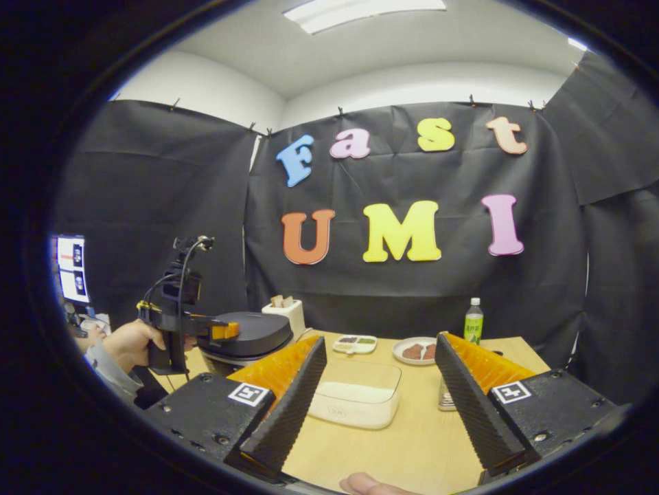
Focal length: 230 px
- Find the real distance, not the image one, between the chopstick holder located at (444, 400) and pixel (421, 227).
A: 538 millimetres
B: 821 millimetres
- B
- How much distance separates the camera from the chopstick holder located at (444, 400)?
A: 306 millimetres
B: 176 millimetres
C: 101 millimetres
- A
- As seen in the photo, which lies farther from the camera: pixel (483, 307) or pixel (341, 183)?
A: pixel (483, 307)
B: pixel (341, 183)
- B
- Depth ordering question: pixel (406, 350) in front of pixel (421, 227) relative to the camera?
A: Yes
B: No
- A
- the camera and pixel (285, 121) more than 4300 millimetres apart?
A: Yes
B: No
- B
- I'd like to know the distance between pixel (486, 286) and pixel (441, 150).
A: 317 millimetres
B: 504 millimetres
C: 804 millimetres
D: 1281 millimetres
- C
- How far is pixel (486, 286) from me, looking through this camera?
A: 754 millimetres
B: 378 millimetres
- A
